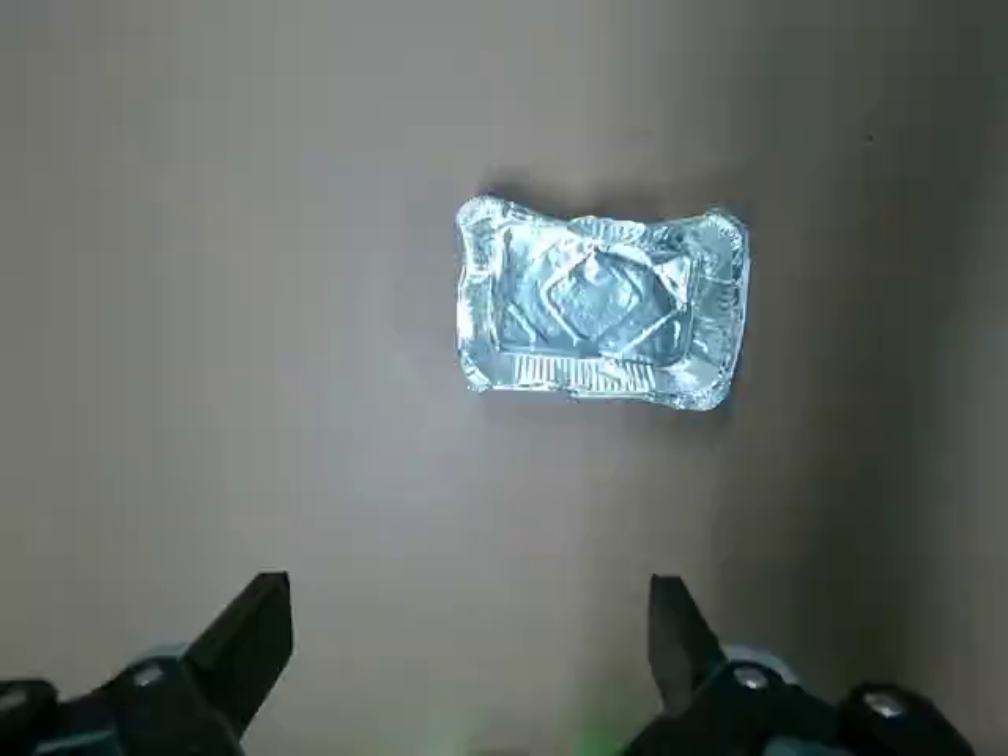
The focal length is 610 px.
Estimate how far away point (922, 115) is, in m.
0.467
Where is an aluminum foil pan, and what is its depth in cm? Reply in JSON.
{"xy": [589, 307], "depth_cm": 52.4}
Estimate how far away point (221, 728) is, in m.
0.078
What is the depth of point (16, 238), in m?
0.552
